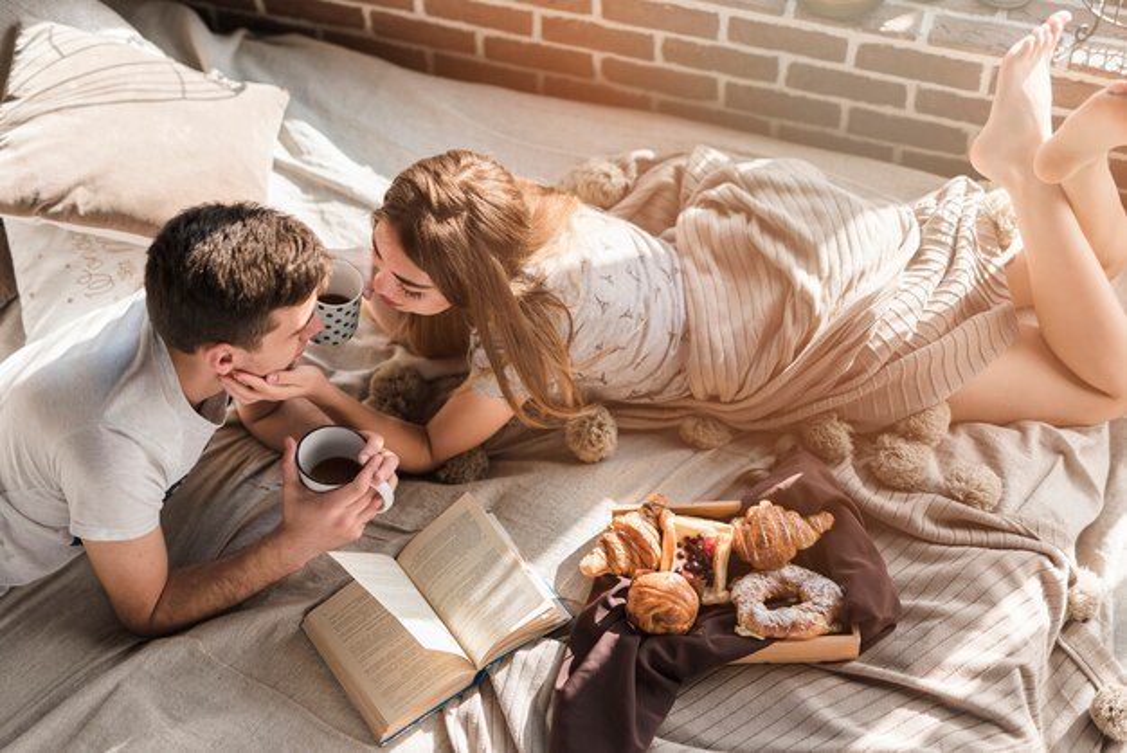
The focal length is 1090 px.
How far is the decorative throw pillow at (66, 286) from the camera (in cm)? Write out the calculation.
Edge pixels: (9, 244), (148, 245)
True size ≈ 25.4 cm
Size in pixels = √((148 - 9)² + (245 - 244)²) = 139 px
Depth = focal length · true size / size in pixels = 1090 · 25.4 / 139 = 199.2 cm
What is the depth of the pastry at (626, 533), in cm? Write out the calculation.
Edge pixels: (580, 562), (672, 562)
True size ≈ 14.1 cm
Size in pixels = 672 - 580 = 92 px
Depth = focal length · true size / size in pixels = 1090 · 14.1 / 92 = 167.1 cm
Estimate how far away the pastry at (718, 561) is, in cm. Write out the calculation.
Edge pixels: (704, 518), (704, 603)
True size ≈ 13.1 cm
Size in pixels = 603 - 518 = 85 px
Depth = focal length · true size / size in pixels = 1090 · 13.1 / 85 = 168.0 cm
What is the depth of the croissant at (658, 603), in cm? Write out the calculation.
Edge pixels: (625, 603), (700, 603)
True size ≈ 10.9 cm
Size in pixels = 700 - 625 = 75 px
Depth = focal length · true size / size in pixels = 1090 · 10.9 / 75 = 158.4 cm
